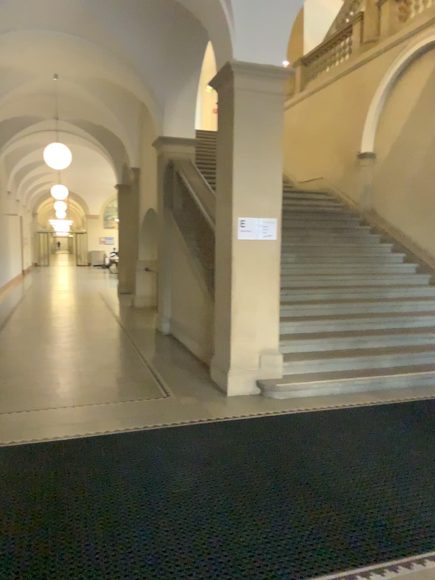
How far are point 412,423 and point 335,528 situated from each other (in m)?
1.88

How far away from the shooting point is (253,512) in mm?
2781

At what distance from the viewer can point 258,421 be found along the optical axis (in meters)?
4.17

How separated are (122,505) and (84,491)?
31 centimetres

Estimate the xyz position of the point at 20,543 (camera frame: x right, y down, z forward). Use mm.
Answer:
(-1014, 1344, 2471)

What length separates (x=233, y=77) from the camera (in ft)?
15.2

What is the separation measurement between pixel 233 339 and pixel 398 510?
235cm

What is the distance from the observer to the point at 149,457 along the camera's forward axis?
345 centimetres

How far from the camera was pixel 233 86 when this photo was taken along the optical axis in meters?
4.66

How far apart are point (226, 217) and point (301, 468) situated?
2553 mm

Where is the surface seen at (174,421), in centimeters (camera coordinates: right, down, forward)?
(-37, 120, 416)

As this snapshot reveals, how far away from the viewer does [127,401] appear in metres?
4.58

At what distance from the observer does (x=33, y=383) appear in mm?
4848

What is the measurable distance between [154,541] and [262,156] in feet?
11.7

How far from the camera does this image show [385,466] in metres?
3.37

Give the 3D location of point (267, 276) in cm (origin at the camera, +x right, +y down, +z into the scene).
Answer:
(52, -7, 492)

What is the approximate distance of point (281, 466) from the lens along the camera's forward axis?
334 cm
